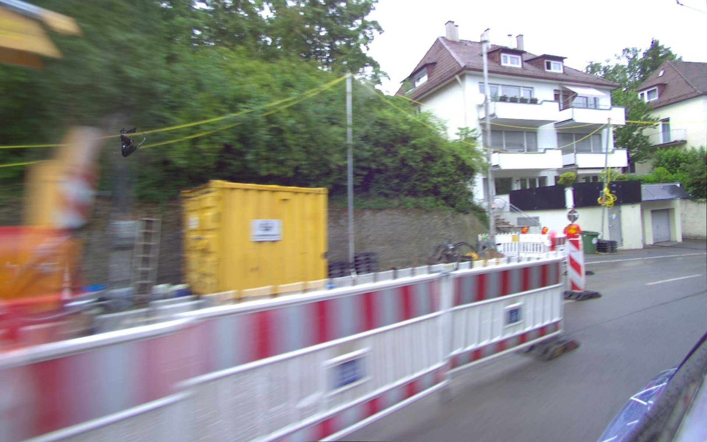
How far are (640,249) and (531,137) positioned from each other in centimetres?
866

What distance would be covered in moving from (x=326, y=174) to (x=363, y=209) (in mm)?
1747

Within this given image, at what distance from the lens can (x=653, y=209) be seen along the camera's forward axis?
21467 millimetres

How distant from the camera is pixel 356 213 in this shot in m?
11.9

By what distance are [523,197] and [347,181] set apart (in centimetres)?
1257

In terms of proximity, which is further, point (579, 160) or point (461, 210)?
point (579, 160)

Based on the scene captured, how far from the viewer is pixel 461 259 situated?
11176 millimetres

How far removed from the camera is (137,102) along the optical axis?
357 cm

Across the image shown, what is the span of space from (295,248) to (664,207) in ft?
83.6

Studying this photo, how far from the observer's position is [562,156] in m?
21.9

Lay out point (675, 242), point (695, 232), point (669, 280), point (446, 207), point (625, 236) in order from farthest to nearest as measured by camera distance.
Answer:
point (695, 232) > point (675, 242) > point (625, 236) > point (446, 207) > point (669, 280)

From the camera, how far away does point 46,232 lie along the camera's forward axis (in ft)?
10.2

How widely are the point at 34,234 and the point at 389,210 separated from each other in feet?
34.2

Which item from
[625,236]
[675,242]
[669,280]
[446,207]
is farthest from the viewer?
[675,242]

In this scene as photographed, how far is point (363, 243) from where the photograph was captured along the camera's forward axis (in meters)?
11.8

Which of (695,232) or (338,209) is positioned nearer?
(338,209)

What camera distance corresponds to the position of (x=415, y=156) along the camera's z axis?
13.3 m

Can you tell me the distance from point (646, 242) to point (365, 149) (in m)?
19.7

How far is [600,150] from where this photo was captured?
23.2 meters

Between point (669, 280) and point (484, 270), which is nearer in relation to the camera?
point (669, 280)

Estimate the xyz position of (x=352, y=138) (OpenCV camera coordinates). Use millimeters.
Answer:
(125, -2324, 11320)

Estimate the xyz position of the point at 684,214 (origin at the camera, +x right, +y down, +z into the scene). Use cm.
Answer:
(2087, -13, 2271)

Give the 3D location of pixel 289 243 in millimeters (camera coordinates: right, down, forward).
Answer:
(-1213, 527, 7511)
